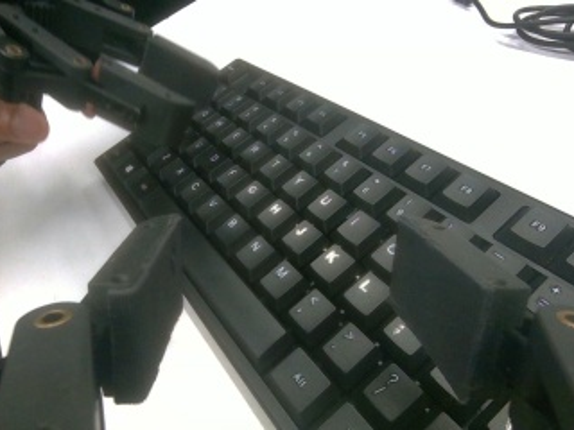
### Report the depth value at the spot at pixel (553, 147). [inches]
Around 7.7 in

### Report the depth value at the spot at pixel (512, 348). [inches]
Around 2.8 in

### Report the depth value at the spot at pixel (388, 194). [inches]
Around 6.7 in

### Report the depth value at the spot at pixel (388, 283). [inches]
Around 5.9 in

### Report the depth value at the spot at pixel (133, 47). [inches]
Around 7.8 in

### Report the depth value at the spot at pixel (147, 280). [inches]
Around 2.8 in

